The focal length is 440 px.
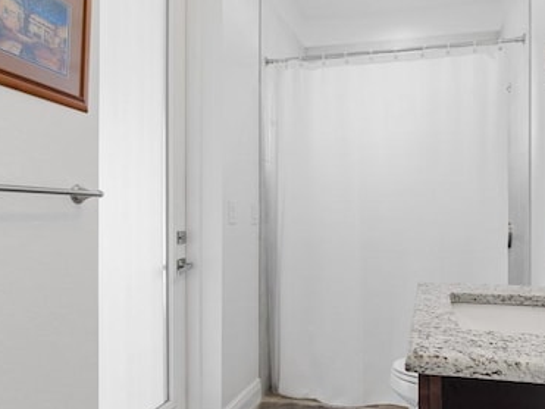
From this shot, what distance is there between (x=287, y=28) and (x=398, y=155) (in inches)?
50.0

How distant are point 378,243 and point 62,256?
62.1 inches

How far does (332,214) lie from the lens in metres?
2.43

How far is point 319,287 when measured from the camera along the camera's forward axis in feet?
8.01

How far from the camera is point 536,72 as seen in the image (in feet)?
6.49

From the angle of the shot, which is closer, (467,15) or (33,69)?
(33,69)

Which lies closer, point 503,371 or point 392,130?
point 503,371

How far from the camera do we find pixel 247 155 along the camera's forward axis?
7.70 feet

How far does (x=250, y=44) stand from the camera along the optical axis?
240cm

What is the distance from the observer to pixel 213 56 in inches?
80.3

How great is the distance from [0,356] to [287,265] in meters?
1.58

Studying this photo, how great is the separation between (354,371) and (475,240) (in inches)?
37.8

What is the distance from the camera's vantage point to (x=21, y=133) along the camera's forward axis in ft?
3.78

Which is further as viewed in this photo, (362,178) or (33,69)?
(362,178)

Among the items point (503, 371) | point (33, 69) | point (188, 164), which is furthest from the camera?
point (188, 164)

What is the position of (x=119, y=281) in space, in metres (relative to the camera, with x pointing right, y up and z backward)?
(-0.54, -0.28, -1.67)

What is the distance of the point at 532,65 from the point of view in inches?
81.0

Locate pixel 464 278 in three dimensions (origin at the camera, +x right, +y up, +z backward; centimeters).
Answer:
(101, -39, -219)

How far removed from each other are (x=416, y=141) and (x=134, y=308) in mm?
1571

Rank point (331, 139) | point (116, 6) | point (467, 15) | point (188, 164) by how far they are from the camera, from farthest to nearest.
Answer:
point (467, 15)
point (331, 139)
point (188, 164)
point (116, 6)

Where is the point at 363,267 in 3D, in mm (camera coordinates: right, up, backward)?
(508, -345, -2373)

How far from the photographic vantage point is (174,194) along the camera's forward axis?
197cm

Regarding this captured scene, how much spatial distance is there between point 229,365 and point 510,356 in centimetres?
163
